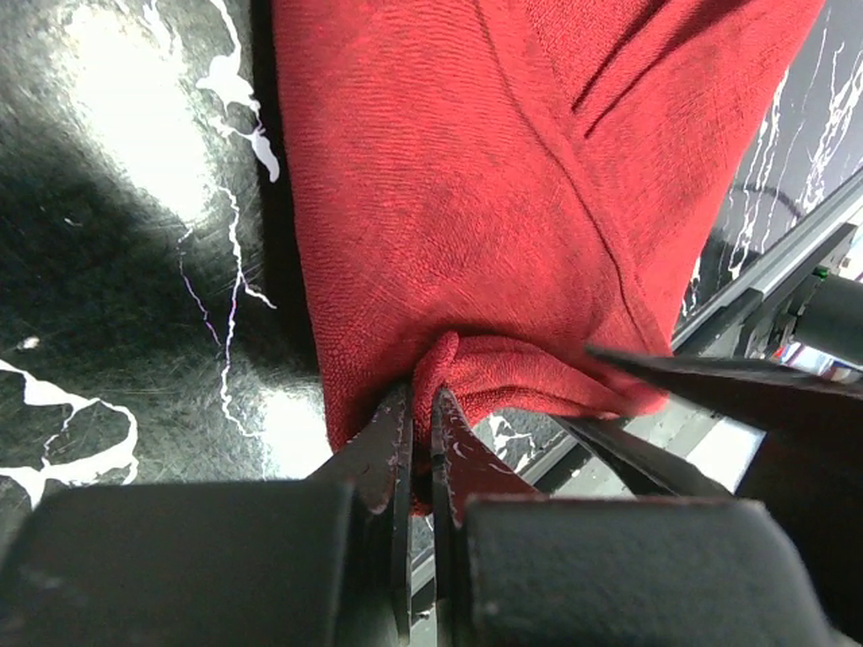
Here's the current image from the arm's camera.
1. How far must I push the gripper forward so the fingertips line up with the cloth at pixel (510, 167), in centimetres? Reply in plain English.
Around 5.6 cm to go.
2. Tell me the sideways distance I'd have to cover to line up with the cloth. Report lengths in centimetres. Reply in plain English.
My estimate is 2.4 cm to the right.
